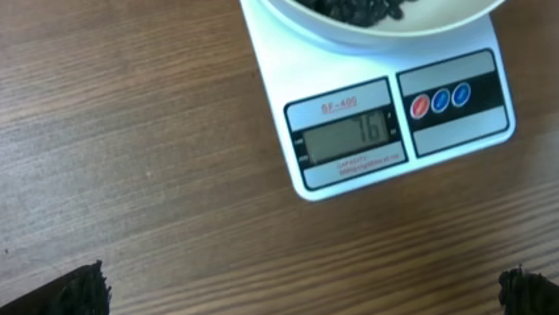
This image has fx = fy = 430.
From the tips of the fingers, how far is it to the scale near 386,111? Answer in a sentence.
From the end effector fingertips to the scale near 386,111 it is 18.4 centimeters.
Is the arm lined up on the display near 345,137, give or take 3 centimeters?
No
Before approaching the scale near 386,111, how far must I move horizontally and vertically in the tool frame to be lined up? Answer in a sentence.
The in-plane displacement from the gripper axis to the scale near 386,111 amounts to 4.4 centimeters right and 2.8 centimeters down.
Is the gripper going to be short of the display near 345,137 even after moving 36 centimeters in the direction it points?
No
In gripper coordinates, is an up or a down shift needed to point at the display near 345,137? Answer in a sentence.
In gripper coordinates, pointing straight at the display near 345,137 requires the gripper to move down.
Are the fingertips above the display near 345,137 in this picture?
No.
